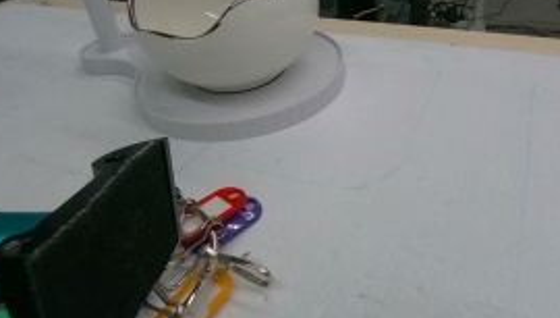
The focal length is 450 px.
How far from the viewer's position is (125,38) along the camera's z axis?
1.502 feet

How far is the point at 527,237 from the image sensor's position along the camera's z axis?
20.8 cm

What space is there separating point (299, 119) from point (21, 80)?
0.279 meters

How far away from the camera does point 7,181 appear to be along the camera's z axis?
0.316 meters

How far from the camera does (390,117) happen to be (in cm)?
30.6

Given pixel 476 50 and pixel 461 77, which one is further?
pixel 476 50

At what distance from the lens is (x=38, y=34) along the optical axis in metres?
0.534

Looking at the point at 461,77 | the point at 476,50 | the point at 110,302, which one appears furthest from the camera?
the point at 476,50

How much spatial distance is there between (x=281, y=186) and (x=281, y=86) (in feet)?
0.313

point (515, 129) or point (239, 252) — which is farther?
point (515, 129)

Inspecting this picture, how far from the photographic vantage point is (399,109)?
31.3cm

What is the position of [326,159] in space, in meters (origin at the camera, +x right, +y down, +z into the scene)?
(0.030, 0.000, 0.282)

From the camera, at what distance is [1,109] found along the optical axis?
401 mm

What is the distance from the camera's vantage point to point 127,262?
0.079 m

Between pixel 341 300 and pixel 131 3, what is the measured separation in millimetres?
252

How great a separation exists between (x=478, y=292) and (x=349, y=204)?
0.081 meters

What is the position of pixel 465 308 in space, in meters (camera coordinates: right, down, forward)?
(0.080, 0.064, 0.187)
